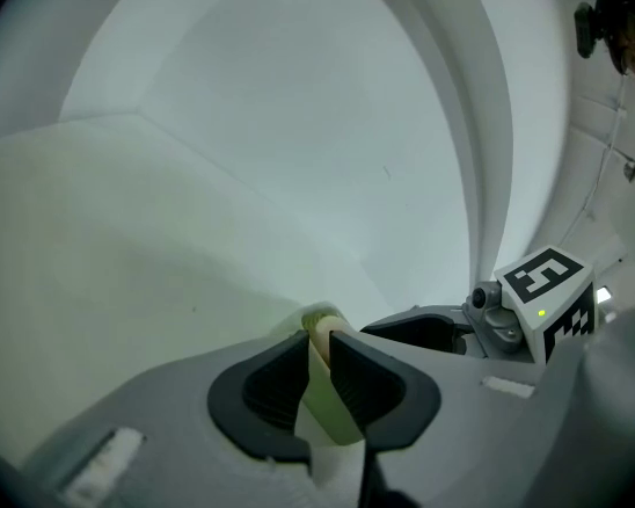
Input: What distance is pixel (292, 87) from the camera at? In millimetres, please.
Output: 263 millimetres.
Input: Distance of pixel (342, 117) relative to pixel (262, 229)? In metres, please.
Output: 0.307 metres.
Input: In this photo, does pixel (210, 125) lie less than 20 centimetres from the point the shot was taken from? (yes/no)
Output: No.
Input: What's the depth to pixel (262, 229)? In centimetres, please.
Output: 28.4 centimetres.
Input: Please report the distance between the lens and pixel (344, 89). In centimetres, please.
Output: 29.0 centimetres.
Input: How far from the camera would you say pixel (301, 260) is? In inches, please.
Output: 12.5 inches.
